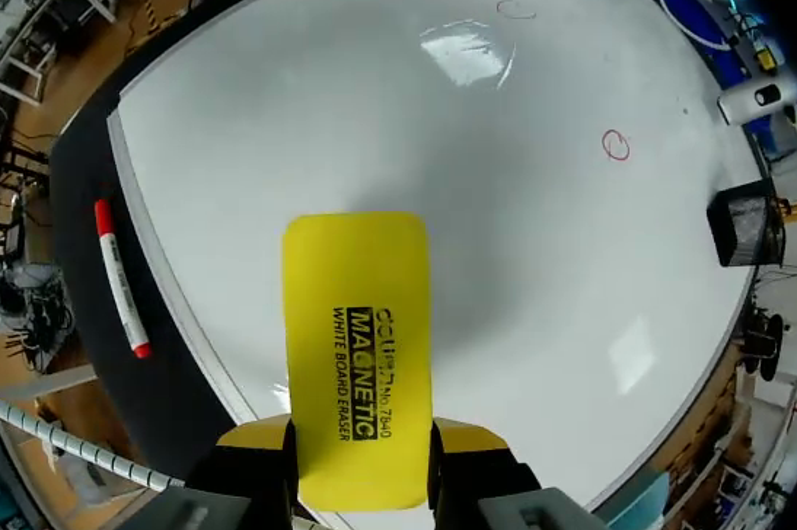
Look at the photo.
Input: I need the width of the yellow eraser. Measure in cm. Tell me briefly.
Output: Just about 4.2 cm.
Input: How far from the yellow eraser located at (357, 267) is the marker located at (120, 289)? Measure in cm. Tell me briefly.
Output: It comes to 20.9 cm.
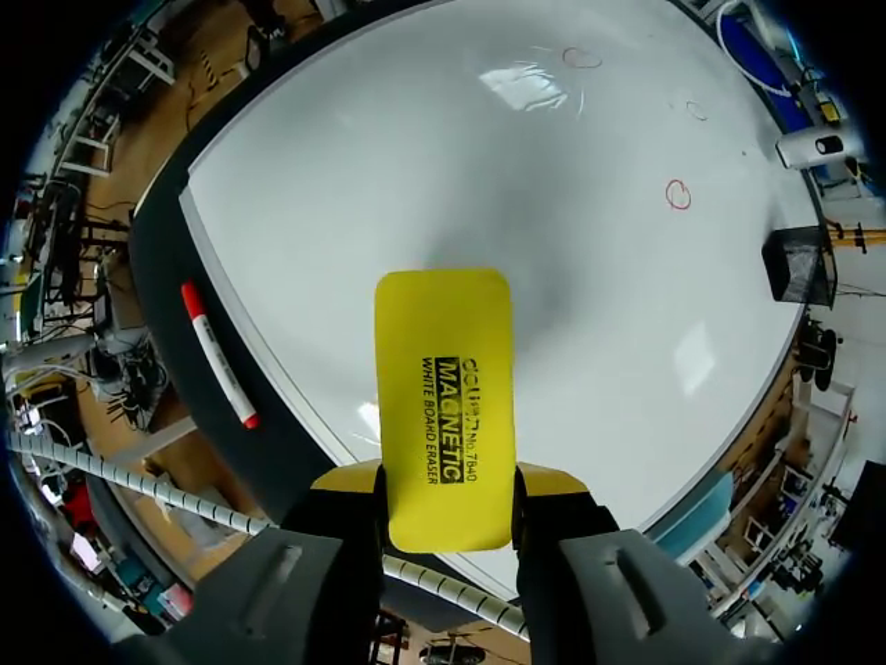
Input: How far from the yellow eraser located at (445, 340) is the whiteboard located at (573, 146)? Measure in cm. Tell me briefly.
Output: It comes to 19.0 cm.
